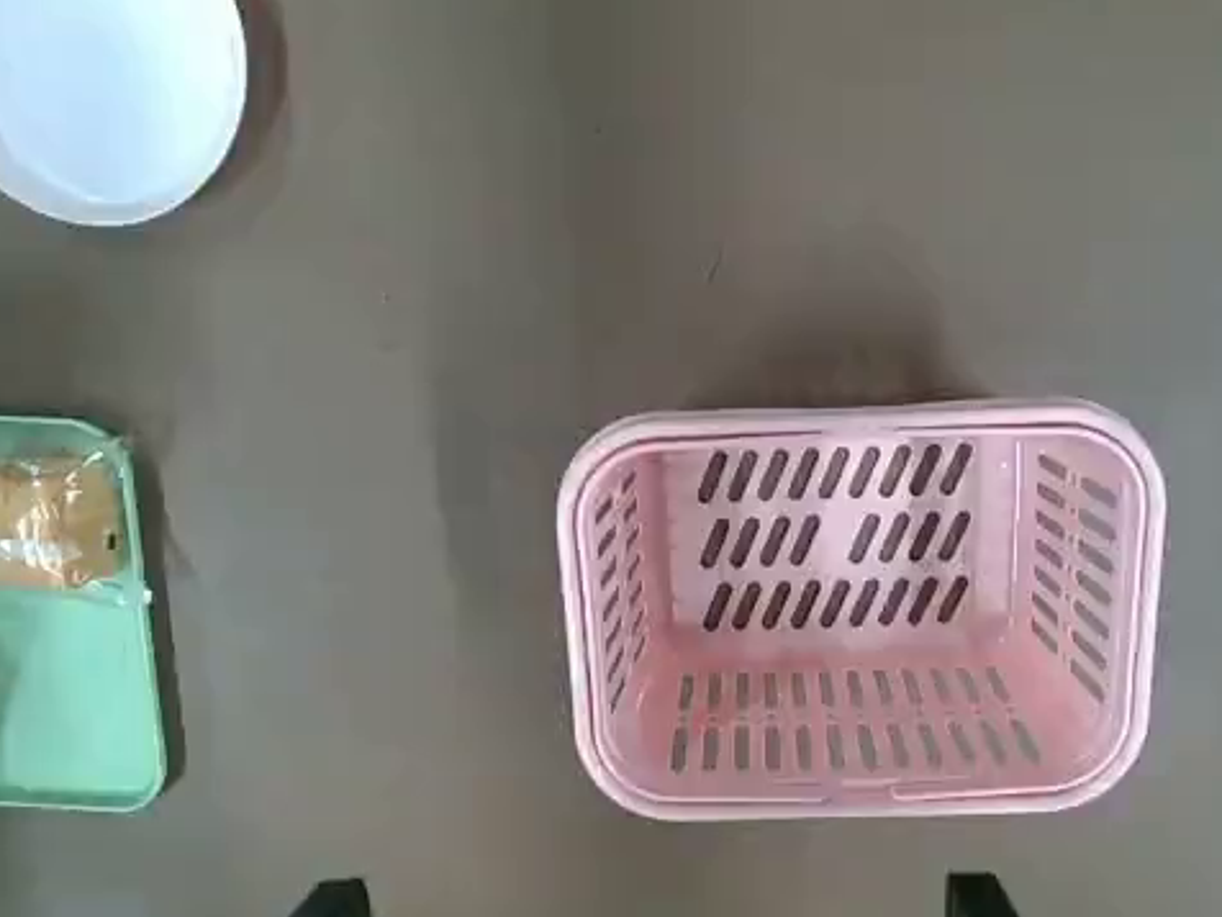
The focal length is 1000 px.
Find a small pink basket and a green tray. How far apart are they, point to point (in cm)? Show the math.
Small pink basket: at (840, 612), depth ≈ 61.9 cm
Green tray: at (55, 676), depth ≈ 64.7 cm
Gap in the image plane ≈ 51.4 cm
Depth gap = 64.7 − 61.9 = 2.8 cm
Total distance = √(gap in the image plane² + depth gap²) = √(51.4² + 2.8²) = 51.5 cm
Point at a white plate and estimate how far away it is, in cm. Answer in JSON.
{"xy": [78, 39], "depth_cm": 54.4}
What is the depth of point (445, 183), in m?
0.559
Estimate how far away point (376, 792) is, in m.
0.664
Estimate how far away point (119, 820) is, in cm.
67.9
